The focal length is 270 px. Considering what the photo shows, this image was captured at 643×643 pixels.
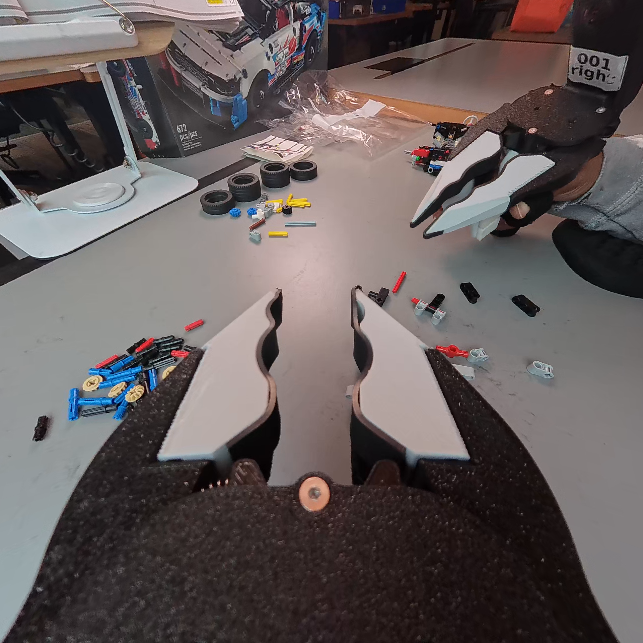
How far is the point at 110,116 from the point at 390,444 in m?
2.18

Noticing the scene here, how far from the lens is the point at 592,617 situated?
4.1 centimetres

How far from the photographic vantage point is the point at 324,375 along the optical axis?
0.687 ft

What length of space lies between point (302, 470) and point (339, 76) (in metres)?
0.95

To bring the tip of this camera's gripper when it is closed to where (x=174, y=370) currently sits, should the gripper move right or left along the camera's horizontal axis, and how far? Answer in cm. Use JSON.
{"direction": "left", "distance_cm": 4.6}

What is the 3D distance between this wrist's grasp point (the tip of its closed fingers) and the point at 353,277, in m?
0.14

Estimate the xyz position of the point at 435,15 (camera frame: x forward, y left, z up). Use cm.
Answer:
(327.4, -138.4, 371.3)

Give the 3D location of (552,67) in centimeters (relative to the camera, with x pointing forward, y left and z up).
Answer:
(79.7, -68.3, 74.9)

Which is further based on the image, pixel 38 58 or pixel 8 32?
pixel 38 58

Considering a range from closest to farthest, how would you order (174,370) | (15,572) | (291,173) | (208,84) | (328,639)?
1. (328,639)
2. (174,370)
3. (15,572)
4. (291,173)
5. (208,84)

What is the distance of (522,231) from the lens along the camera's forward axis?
33.1 centimetres

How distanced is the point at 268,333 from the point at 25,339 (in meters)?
0.27

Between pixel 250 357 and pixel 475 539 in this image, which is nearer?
pixel 475 539

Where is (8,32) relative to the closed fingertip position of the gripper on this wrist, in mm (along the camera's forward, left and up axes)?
(71, 259, 225)

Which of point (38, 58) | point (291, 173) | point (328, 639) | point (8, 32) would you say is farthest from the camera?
point (291, 173)

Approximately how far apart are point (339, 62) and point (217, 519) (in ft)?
12.26

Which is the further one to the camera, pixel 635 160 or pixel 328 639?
pixel 635 160

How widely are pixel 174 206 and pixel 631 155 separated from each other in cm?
48.8

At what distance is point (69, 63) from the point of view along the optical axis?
0.883 feet

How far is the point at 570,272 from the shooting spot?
0.28 metres

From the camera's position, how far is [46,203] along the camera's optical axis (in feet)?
1.18

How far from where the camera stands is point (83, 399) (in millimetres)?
191

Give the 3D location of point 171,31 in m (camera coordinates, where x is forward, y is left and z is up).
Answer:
(0.317, 0.176, 0.341)

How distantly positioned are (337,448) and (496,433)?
12.6cm

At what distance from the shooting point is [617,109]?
20.2 centimetres

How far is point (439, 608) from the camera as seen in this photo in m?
0.04

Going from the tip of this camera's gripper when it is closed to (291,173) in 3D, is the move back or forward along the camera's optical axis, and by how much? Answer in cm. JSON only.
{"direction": "forward", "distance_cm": 26.3}
